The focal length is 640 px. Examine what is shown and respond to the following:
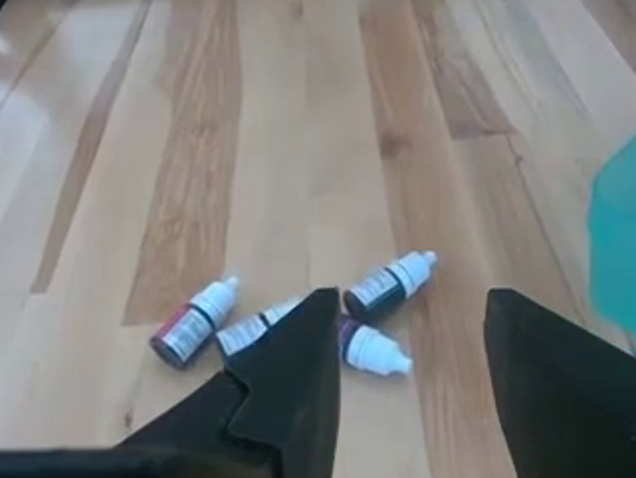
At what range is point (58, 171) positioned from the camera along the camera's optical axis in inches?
15.90

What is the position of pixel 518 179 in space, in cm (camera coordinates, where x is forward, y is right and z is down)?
(35.0, 11.1, -3.3)

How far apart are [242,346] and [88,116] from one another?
24.6cm

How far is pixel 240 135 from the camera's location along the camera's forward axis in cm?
40.8

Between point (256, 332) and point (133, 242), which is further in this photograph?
point (133, 242)

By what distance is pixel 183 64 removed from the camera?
1.571 feet

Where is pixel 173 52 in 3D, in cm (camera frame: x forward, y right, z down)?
(49.6, -11.1, -14.4)

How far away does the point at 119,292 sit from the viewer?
1.073 feet

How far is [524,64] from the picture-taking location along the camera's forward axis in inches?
16.86

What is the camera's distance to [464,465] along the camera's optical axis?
244 mm

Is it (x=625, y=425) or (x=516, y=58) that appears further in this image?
(x=516, y=58)

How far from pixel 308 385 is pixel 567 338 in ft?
0.116

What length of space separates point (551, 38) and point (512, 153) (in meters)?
0.139

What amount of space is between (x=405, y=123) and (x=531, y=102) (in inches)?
3.27

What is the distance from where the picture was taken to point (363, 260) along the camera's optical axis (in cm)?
32.3

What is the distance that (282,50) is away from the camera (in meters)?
0.477

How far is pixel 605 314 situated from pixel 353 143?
17.7cm

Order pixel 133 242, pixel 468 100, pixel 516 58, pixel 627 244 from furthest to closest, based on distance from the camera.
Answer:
pixel 516 58 → pixel 468 100 → pixel 133 242 → pixel 627 244

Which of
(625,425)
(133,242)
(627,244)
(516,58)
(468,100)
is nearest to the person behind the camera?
(625,425)

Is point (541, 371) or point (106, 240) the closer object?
point (541, 371)

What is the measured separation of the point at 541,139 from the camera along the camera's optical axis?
1.217 feet

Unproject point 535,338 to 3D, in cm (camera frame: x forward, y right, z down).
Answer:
(8.4, 2.9, 1.3)

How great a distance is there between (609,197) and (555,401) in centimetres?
21.3
